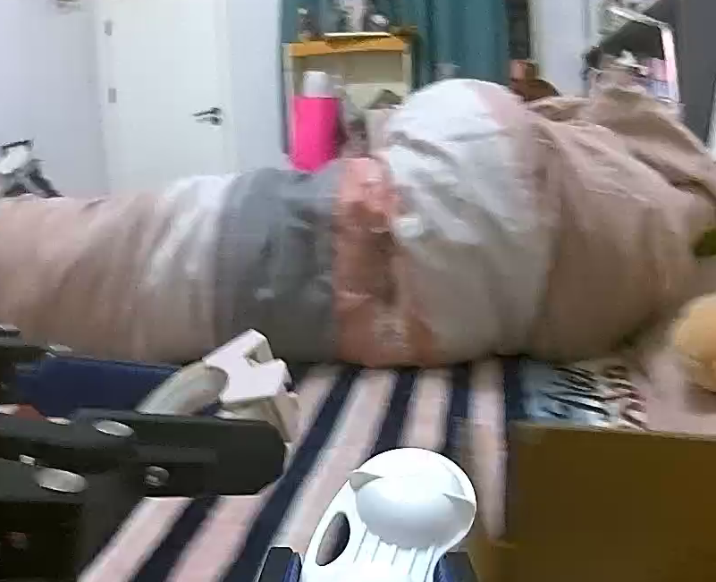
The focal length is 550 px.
Which has more distance from the camera: the point at <715, 73> or the open cardboard box @ <655, 532>? Tell me briefly.
Farther: the point at <715, 73>
Which object has the greater depth, the point at <267, 114> or the point at <414, 252>? Tell me briefly.
The point at <267, 114> is more distant.
How far into the scene is the point at <14, 18>, counting from the camera? In millimeters, please. Tell me briefly.
Close to 2445 mm.
For the point at <243, 501> and the point at <584, 270>, whose distance to the camera is larger? Tell me briefly.
It would be the point at <584, 270>.
What's the spatial distance between the open cardboard box @ <655, 532> and the point at <715, 73>? In millimeters, please. Tell me briefly.
Roughly 1491 mm in a straight line.
How far is the point at <324, 493> from where the picture was taken? In millimeters, please. Tell me briefly.
Approximately 448 mm.
Please give distance of the point at <267, 114> from the point at <324, 493>. In millimeters, please. Tell me briefly.
About 3009 mm apart.
